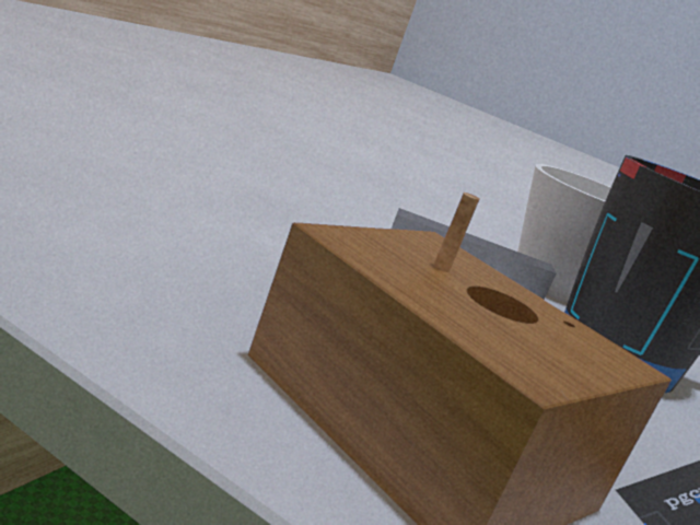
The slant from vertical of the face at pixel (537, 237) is 12°.
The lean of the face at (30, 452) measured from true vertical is 0°.
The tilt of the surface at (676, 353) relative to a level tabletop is 84°.
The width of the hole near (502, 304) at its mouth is 2.4 centimetres.
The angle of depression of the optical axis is 18°.
